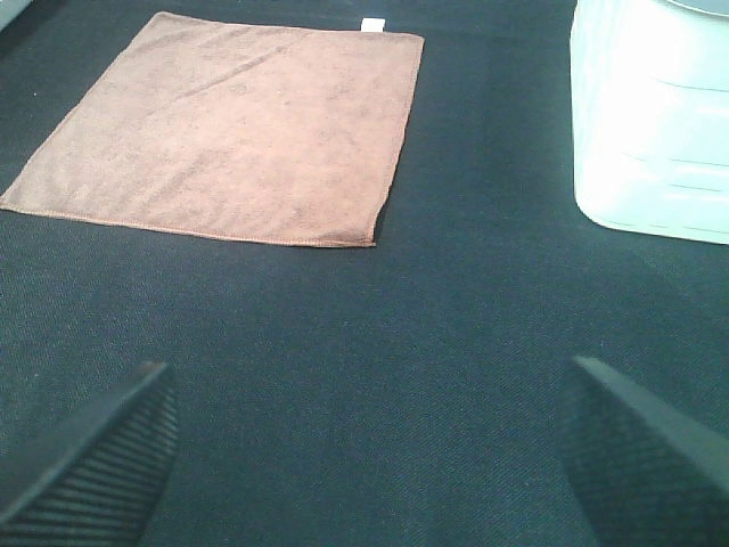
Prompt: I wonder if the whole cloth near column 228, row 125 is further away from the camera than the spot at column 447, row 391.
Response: Yes.

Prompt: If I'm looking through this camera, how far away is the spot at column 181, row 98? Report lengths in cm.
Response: Looks like 58.7 cm.

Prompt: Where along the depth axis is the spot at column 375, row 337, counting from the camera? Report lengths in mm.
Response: That's 412 mm.

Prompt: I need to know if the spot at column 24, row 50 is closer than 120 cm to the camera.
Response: Yes.

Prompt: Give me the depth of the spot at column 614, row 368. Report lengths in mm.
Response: That's 395 mm.

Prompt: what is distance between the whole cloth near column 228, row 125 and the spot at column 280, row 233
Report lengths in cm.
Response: About 15.3 cm apart.

